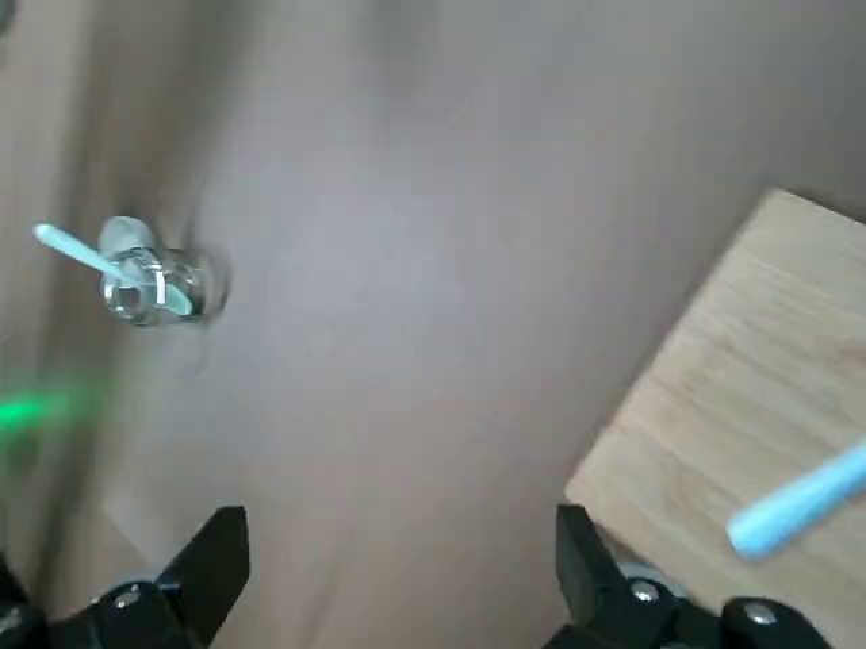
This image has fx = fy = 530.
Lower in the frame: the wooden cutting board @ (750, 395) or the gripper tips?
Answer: The gripper tips.
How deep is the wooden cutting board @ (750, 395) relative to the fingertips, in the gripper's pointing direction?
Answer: 15.7 centimeters.
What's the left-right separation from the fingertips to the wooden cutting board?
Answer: 19.6 centimeters right.
